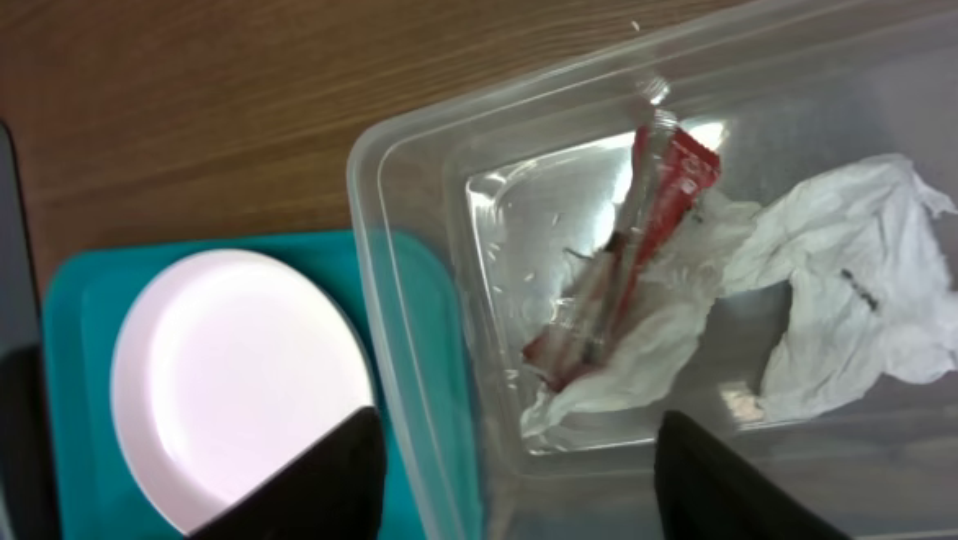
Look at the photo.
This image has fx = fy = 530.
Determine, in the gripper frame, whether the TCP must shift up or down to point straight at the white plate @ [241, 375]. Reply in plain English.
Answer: In the end effector's frame, the vertical direction toward the white plate @ [241, 375] is down.
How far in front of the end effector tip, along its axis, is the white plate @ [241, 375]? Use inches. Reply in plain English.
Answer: The forward distance from the fingertips along the approach axis to the white plate @ [241, 375] is 7.8in.
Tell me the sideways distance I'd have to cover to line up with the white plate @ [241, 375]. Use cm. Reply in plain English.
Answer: The sideways correction needed to align the end effector with the white plate @ [241, 375] is 17.8cm to the left.
